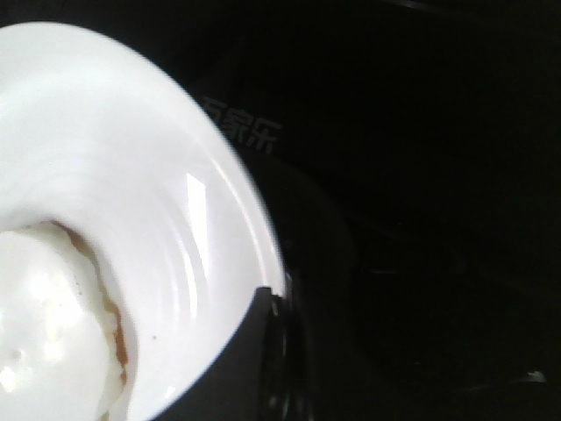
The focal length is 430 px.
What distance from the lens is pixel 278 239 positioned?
171 millimetres

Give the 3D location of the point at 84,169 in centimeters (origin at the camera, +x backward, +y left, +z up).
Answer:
(-15.8, 7.0, 1.1)

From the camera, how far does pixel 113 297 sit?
15.3 centimetres

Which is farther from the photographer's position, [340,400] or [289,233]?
[289,233]

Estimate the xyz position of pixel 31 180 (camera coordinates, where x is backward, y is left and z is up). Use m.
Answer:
(-0.163, 0.092, 0.008)

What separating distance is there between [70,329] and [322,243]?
96 millimetres

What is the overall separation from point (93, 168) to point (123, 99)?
1.12 inches

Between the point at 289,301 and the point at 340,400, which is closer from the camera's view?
the point at 340,400

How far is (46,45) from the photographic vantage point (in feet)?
0.471

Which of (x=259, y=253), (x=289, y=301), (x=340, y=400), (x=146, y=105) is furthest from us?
(x=146, y=105)

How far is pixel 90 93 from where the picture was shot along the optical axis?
149mm

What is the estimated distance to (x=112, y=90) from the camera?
146 mm

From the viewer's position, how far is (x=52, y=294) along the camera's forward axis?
156 mm

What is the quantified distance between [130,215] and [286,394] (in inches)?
3.76

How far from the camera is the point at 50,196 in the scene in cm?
16.3

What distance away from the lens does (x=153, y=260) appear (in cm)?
14.8

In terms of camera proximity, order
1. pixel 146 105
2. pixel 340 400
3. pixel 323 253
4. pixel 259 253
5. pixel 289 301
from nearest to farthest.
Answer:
pixel 340 400
pixel 289 301
pixel 259 253
pixel 146 105
pixel 323 253

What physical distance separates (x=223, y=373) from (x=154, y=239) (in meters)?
0.086

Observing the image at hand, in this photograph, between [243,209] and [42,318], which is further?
[42,318]

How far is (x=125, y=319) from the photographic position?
15.1 centimetres

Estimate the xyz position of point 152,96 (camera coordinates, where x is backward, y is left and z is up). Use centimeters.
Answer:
(-14.3, 4.1, 3.4)

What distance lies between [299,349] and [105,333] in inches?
3.73

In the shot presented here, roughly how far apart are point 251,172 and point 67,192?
0.071 metres
